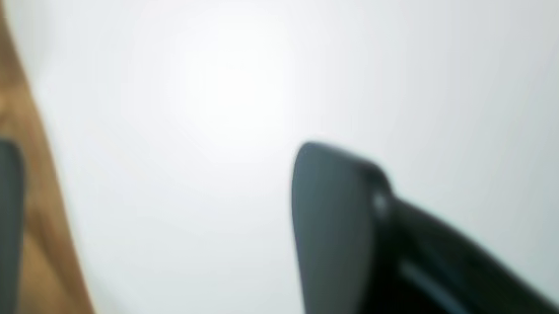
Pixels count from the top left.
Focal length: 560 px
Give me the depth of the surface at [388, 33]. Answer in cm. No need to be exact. roughly 21 cm
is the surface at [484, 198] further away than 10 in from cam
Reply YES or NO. NO
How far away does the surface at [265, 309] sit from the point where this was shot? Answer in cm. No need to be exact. roughly 17 cm
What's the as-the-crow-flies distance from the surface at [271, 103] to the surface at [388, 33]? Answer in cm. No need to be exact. roughly 5 cm
